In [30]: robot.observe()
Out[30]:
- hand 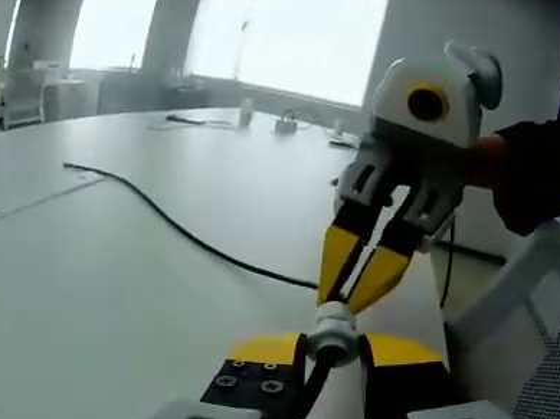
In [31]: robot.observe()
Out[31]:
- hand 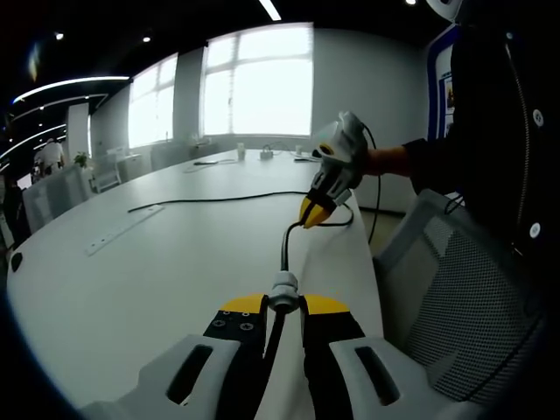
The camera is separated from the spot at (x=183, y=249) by 32.2 centimeters.
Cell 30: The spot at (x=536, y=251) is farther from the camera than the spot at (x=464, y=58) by 5.3 centimeters.
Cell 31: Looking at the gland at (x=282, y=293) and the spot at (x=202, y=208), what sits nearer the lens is the gland at (x=282, y=293).
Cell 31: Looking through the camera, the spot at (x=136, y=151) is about 305.5 centimeters away.
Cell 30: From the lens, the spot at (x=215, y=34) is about 253.1 centimeters away.
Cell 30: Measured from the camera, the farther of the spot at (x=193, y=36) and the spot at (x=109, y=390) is the spot at (x=193, y=36).
